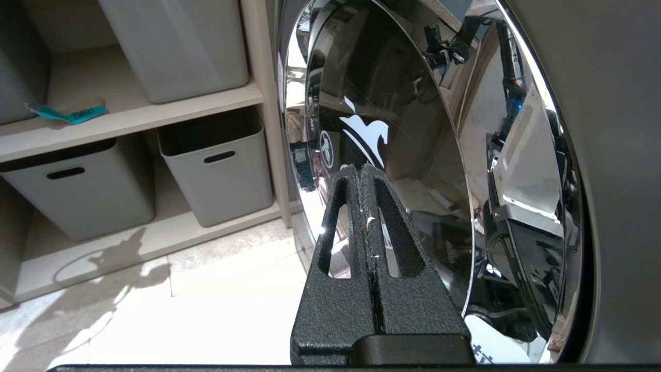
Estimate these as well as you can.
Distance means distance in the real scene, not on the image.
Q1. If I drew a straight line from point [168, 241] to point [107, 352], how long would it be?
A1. 12.1 inches

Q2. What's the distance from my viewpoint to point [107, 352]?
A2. 31.2 inches

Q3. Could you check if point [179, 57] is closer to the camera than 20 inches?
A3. no

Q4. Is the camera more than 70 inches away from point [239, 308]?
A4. no

